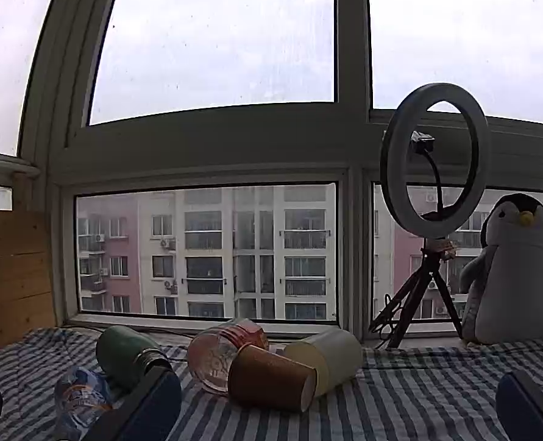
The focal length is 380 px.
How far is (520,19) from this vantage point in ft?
2.245

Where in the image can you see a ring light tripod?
(427, 218)

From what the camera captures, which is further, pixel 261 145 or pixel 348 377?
pixel 261 145

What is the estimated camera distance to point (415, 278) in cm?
61.4

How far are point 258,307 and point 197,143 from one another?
1.186 ft

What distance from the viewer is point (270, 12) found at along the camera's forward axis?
761 mm

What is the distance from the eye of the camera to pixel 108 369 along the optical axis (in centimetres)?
45.5

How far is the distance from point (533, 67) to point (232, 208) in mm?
774

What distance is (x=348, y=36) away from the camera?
712 mm

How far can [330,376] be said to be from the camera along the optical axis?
0.412 meters

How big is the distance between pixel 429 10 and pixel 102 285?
1003 millimetres

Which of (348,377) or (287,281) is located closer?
(348,377)

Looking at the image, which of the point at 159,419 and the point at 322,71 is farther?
the point at 322,71

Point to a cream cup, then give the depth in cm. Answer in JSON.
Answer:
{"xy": [330, 358], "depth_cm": 42.0}

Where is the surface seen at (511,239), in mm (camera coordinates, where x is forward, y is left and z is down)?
(579, -429, 25)

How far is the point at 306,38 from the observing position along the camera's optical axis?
0.744m

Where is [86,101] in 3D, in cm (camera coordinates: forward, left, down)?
(81.3, 45.9, -29.7)

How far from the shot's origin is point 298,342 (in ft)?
1.427

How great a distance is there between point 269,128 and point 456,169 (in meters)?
0.367
